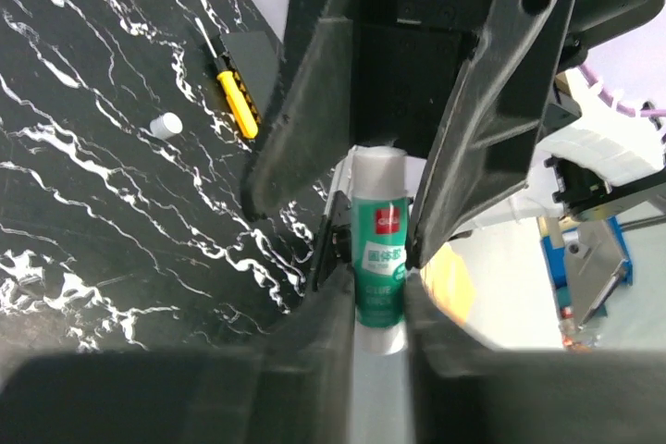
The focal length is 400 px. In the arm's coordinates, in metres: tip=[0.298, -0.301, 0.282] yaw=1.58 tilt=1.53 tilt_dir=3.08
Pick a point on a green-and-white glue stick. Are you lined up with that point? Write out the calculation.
Green-and-white glue stick: at (379, 199)
Spot straight below the gripper: (13, 365)
Gap right in the image ~ -0.029 m, ignoring height (the point only appears right of the landing spot because of the viewpoint)
Gap up in the image ~ 0.008 m
Image right, in the arm's axes = (cos(yaw), sin(yaw)) = (cos(1.58), sin(1.58)) = (-0.009, 1.000)
Image up, in the arm's axes = (-sin(yaw), cos(yaw)) = (-1.000, -0.009)
Move = gap right * image right + gap up * image up = -0.029 * (-0.009, 1.000) + 0.008 * (-1.000, -0.009) = (-0.008, -0.029) m
New position = tip + move = (0.298, -0.301) + (-0.008, -0.029) = (0.290, -0.330) m
Length of the move = sqrt((-0.008)**2 + (-0.029)**2) = 0.030 m
Lined up (within 0.02 m)? 0.030 >= 0.02, so no
